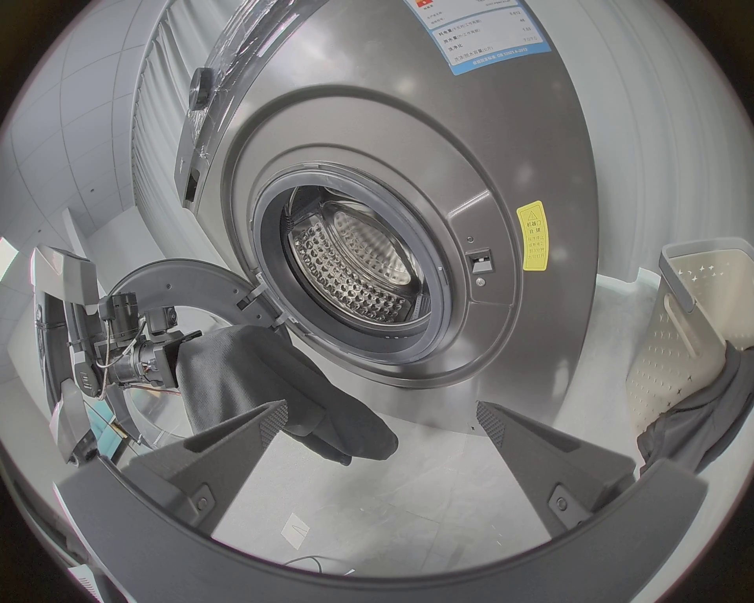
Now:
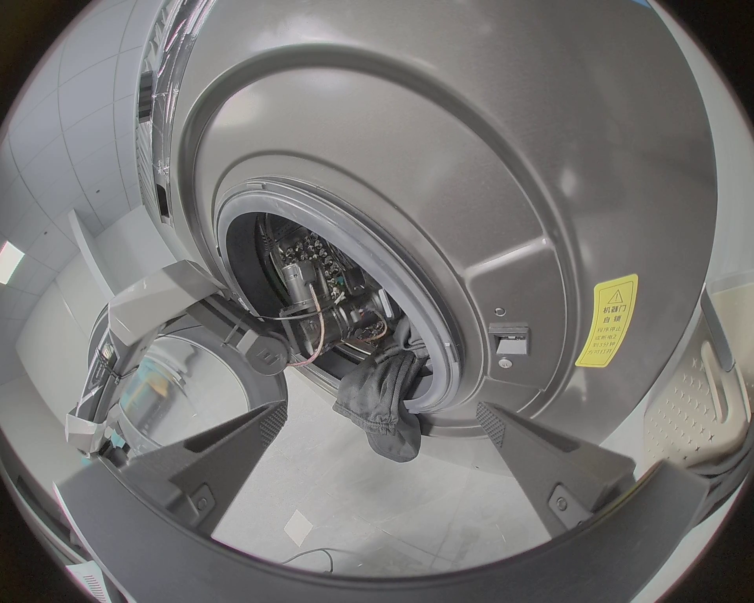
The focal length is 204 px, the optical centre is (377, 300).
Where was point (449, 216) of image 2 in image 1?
[437, 183]
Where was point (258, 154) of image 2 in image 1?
[314, 146]
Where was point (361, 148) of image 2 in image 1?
[390, 147]
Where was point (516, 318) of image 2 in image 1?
[481, 244]
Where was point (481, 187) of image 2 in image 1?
[452, 167]
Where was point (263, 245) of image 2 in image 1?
[286, 225]
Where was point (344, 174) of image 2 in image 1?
[378, 162]
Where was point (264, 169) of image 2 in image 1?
[318, 156]
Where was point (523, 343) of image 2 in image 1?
[489, 262]
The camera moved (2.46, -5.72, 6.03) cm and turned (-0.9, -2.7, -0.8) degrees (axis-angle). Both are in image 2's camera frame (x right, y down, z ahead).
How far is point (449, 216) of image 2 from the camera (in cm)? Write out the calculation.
In image 1: (437, 183)
Lens distortion: too large to triangulate
Depth by eye ~ 7.5 cm
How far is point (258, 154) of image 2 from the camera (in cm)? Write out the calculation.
In image 1: (314, 146)
Lens distortion: too large to triangulate
Depth by eye ~ 9.8 cm
